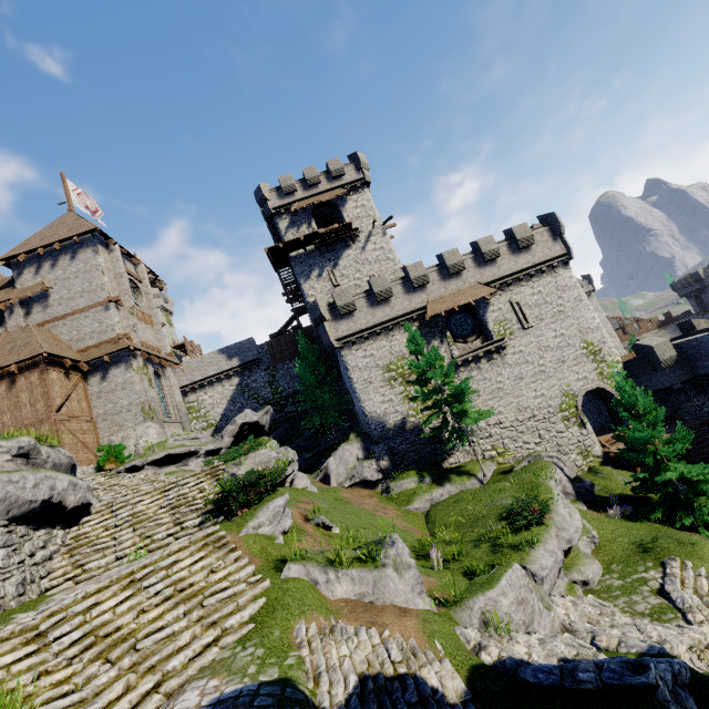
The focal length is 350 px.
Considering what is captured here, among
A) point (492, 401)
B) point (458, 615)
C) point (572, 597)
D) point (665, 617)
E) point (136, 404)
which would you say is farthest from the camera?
point (492, 401)

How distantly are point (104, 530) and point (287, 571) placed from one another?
25.1ft

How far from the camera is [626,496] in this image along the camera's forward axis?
19969mm

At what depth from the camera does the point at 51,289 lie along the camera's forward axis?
24.1 m

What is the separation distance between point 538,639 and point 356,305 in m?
21.3

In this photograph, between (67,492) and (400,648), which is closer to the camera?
(400,648)

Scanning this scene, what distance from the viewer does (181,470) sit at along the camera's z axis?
21.5 m

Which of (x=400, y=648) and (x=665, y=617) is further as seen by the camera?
(x=665, y=617)

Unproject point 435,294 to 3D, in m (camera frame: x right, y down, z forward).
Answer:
(6.24, -4.63, 27.19)

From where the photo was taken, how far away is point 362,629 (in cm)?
743

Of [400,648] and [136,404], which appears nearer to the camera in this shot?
[400,648]

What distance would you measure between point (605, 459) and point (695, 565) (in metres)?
12.4

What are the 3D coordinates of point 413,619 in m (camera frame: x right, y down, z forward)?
(1.36, 6.07, 8.11)

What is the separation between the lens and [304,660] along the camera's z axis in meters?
6.20

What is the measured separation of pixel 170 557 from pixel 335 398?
80.6 feet

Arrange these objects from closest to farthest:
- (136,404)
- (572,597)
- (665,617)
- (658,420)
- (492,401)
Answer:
1. (665,617)
2. (572,597)
3. (658,420)
4. (136,404)
5. (492,401)

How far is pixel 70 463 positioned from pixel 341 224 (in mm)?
26966

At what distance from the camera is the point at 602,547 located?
15.4m

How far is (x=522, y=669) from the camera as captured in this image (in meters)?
6.69

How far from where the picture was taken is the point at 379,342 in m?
26.8

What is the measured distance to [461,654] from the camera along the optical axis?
7230mm

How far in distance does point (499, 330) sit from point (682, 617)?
62.1 ft

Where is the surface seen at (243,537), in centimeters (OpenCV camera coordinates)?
(-322, 531, 1027)
